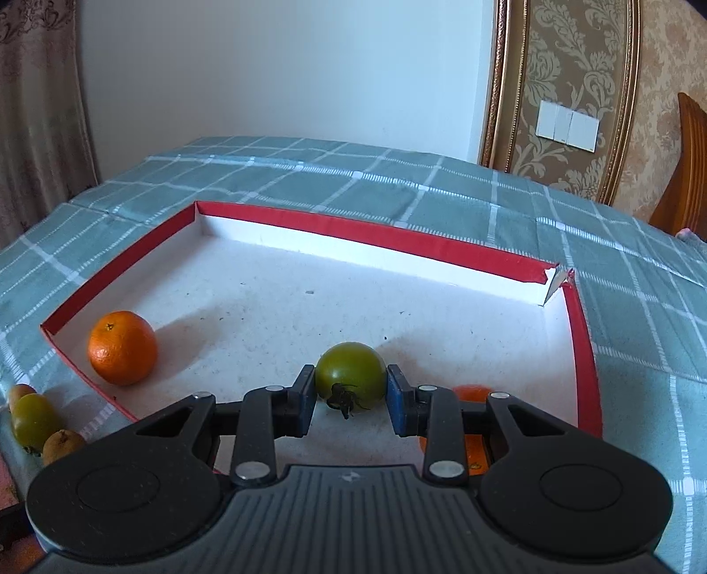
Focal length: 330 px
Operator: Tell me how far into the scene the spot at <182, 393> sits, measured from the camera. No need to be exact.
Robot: In this image, the depth of the spot at <182, 393> is roughly 16 cm.
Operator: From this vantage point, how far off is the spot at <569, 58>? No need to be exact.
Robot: The distance between the lens and the spot at <569, 58> is 48 cm.
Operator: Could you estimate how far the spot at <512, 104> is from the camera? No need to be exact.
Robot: From where the picture was taken, the spot at <512, 104> is about 58 cm away.
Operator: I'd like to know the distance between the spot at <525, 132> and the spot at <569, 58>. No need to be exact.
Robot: A straight line from the spot at <525, 132> to the spot at <569, 58> would be 24 cm long.
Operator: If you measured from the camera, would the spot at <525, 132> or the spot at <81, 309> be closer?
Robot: Looking at the spot at <525, 132> and the spot at <81, 309>, the camera sits closer to the spot at <81, 309>.
